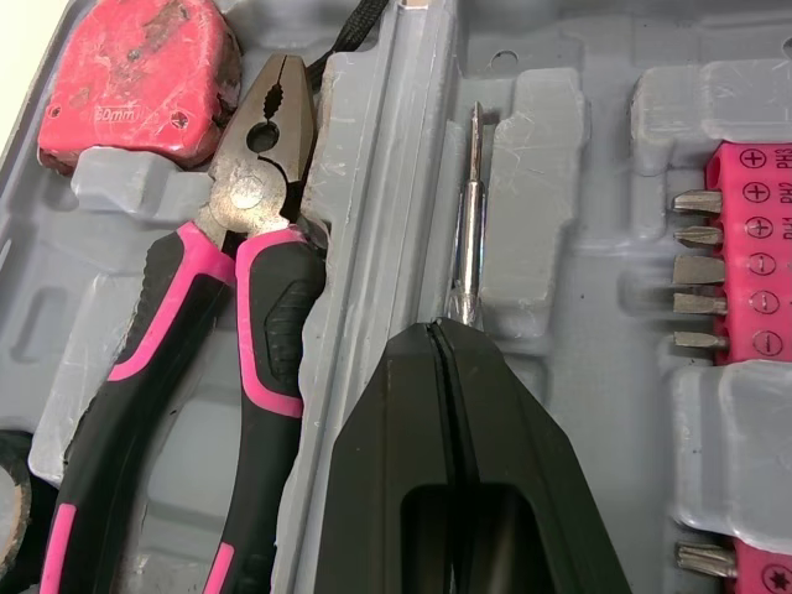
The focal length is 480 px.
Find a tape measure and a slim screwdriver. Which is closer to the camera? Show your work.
Tape measure: pixel (130, 74), depth ~ 14.5 cm
Slim screwdriver: pixel (468, 209), depth ~ 11.3 cm
Compare the depths: 11.3 < 14.5
Closer to the camera: slim screwdriver
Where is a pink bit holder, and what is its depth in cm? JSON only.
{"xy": [756, 246], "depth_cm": 9.3}
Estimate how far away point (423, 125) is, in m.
0.118
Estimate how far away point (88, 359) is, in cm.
12.5
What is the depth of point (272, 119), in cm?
13.1
